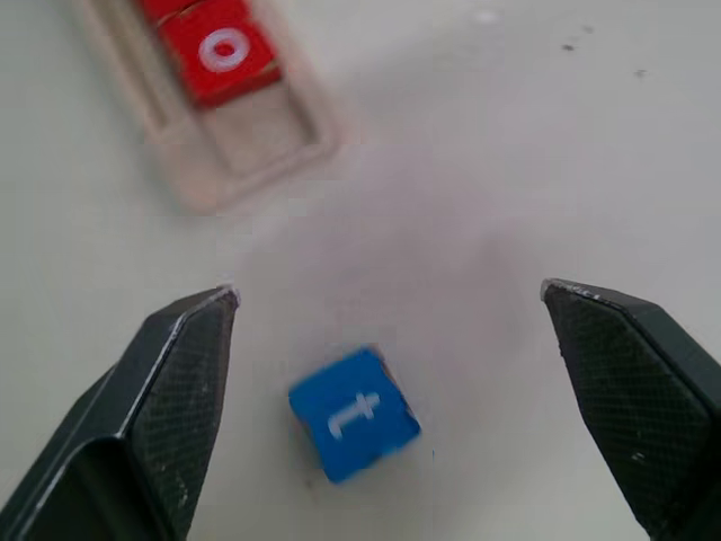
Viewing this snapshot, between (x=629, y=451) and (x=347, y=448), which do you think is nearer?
(x=629, y=451)

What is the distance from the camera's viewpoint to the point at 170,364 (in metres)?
0.067

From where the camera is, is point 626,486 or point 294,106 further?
point 294,106

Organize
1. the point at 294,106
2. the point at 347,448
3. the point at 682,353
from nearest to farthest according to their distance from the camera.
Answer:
the point at 682,353 < the point at 347,448 < the point at 294,106

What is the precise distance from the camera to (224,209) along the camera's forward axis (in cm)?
14.5

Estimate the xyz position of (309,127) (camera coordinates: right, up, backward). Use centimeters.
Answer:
(-1.6, 4.9, -15.2)

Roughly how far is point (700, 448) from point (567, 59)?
15.4 centimetres

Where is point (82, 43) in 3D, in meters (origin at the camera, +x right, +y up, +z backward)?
(-0.093, 0.078, -0.151)

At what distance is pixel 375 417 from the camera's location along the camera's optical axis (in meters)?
0.121

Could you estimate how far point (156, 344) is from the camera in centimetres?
6.9

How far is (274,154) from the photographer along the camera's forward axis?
0.149 m

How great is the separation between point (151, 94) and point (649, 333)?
0.508 feet

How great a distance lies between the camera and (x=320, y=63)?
0.524 ft

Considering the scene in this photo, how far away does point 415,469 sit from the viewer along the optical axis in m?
0.123

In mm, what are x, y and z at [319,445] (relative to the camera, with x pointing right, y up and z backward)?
(-9, -47, -117)

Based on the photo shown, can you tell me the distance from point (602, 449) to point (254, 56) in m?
0.146

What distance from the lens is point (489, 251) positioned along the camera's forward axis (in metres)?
0.146

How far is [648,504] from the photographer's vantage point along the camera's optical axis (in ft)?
0.223

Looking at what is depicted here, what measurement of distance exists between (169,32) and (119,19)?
21 mm

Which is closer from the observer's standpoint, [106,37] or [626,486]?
[626,486]

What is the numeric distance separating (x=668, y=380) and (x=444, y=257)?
0.087 metres

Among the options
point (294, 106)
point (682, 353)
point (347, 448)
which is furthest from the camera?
point (294, 106)

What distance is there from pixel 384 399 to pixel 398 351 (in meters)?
0.018
